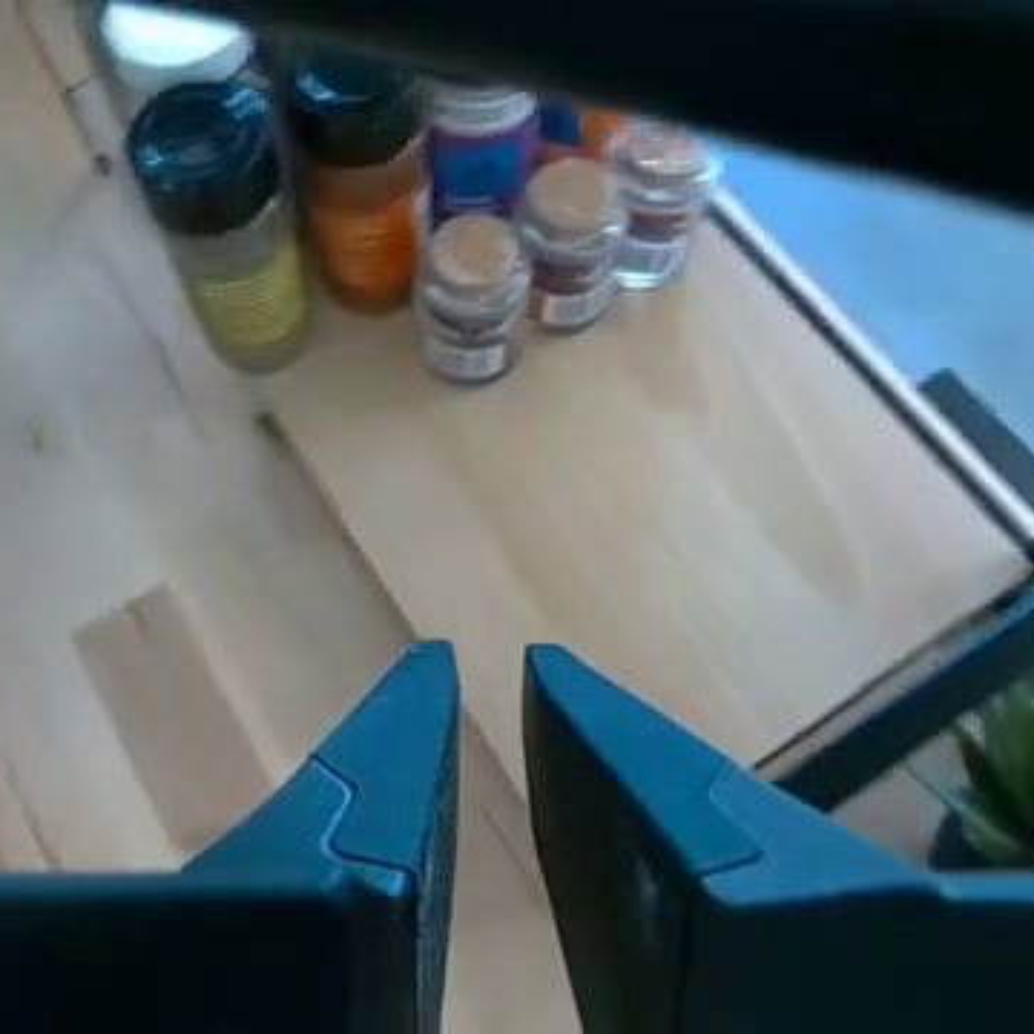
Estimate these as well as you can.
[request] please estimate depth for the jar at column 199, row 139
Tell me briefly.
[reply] The jar at column 199, row 139 sits 278 mm from the camera.
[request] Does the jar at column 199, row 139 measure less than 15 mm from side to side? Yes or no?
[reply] No.
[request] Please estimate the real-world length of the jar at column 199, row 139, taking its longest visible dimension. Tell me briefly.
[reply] At full length, the jar at column 199, row 139 measures close to 105 mm.
